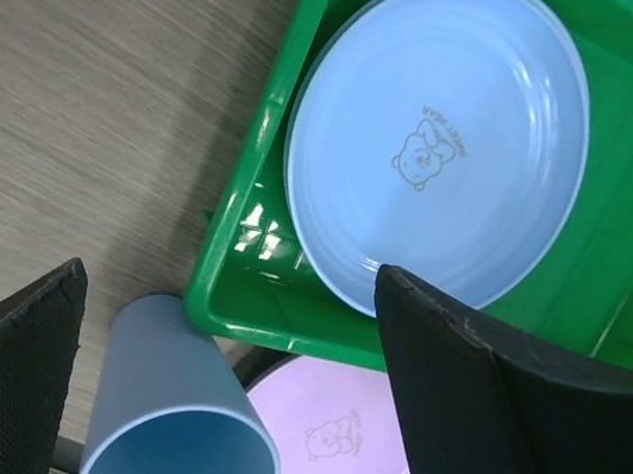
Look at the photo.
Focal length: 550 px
If a spotlight crossed the photo starting at the left edge, would it light the light blue plate at (438, 139) after or before lighting the centre?
=> after
Is a leftward sweep from the image centre the one that risks meeting the blue plastic cup?
=> yes
Would lifting the light blue plate at (438, 139) straight up in the picture leave it on the left side of the image?
=> no
Swinging the camera to the left, is the green plastic bin at (605, 295) lost from view earlier or later than the middle of the current shot?
=> earlier
